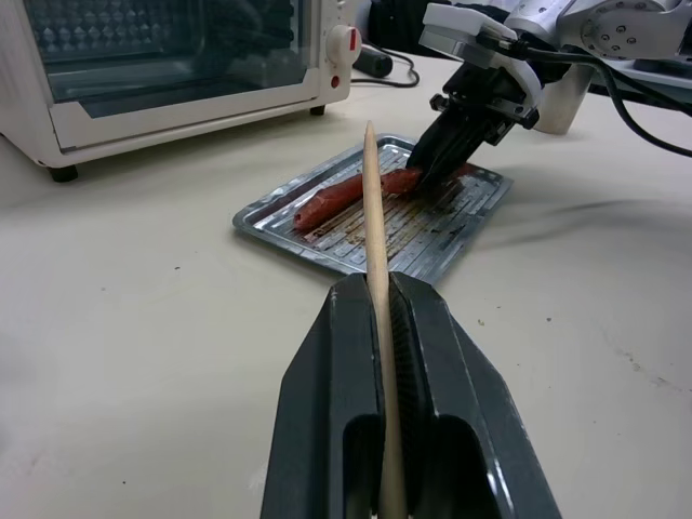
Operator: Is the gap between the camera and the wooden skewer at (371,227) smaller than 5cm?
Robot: Nope.
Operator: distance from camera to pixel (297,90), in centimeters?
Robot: 43.5cm.
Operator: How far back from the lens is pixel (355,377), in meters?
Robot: 0.064m.
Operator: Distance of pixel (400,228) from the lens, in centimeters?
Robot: 30.3cm.
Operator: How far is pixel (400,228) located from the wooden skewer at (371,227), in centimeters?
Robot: 19.4cm.
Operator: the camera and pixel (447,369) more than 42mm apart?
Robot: Yep.
